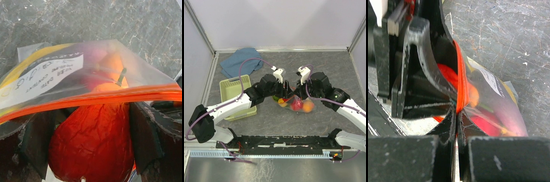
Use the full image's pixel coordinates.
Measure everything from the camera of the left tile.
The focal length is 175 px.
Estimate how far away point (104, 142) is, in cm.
10.4
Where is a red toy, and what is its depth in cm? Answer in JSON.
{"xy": [91, 146], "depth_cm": 10.3}
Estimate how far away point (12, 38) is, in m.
0.290
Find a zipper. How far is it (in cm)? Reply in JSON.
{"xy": [96, 98], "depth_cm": 9.1}
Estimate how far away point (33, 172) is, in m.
0.089
